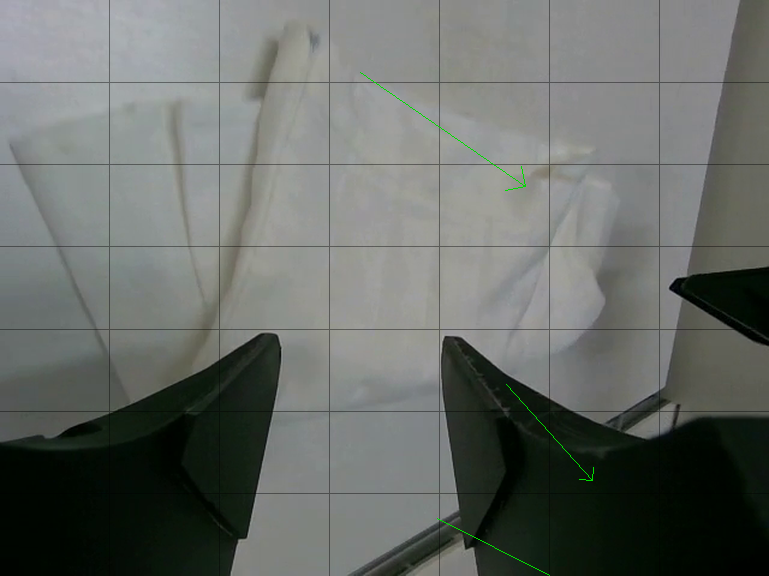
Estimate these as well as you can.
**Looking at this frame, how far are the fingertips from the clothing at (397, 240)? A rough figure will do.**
6 inches

